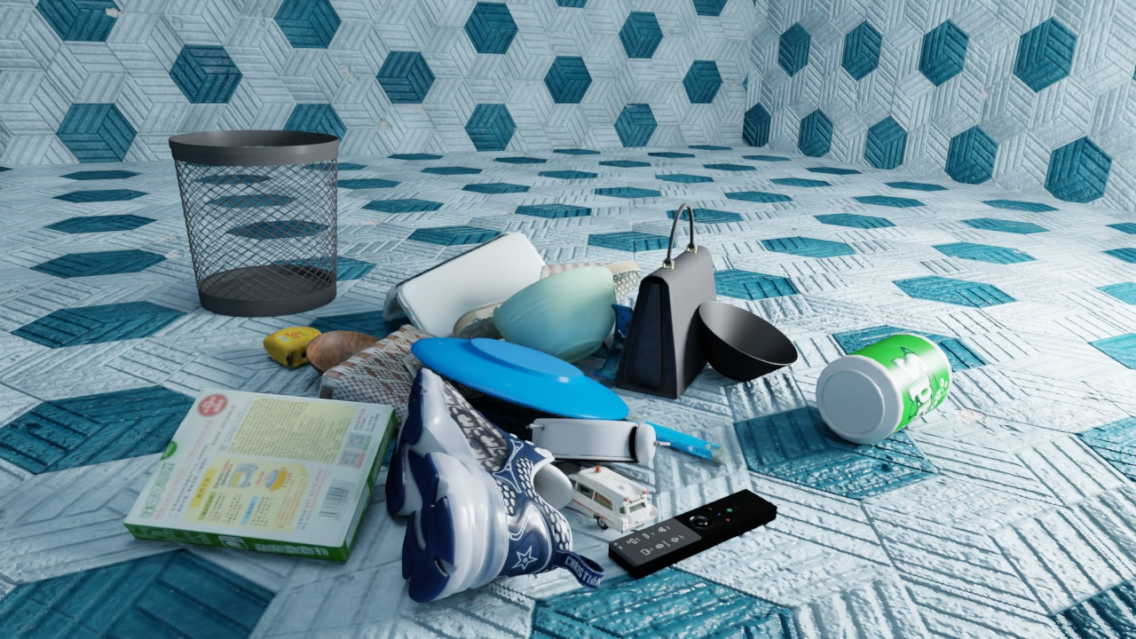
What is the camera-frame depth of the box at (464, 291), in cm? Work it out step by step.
Edges: (385, 318), (535, 248)
True size parallel to the image plane ≈ 22.2 cm
Size in pixels = √((535 − 385)² + (318 − 248)²) = 166 px
Focal length ≈ 810 px
Depth = focal length × true size ÷ size in pixels = 810 × 22.2 ÷ 166 = 108.3 cm
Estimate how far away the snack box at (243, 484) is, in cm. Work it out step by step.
Edges: (124, 524), (392, 410)
True size parallel to the image plane ≈ 22.7 cm
Size in pixels = √((392 − 124)² + (524 − 410)²) = 291 px
Depth = focal length × true size ÷ size in pixels = 810 × 22.7 ÷ 291 = 63.2 cm
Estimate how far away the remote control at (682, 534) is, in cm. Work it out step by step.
Edges: (617, 563), (767, 500)
True size parallel to the image plane ≈ 12.6 cm
Size in pixels = √((767 − 617)² + (563 − 500)²) = 163 px
Depth = focal length × true size ÷ size in pixels = 810 × 12.6 ÷ 163 = 62.6 cm
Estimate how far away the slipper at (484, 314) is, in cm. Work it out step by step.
Edges: (452, 329), (639, 268)
True size parallel to the image plane ≈ 25.0 cm
Size in pixels = √((639 − 452)² + (329 − 268)²) = 197 px
Depth = focal length × true size ÷ size in pixels = 810 × 25.0 ÷ 197 = 102.8 cm
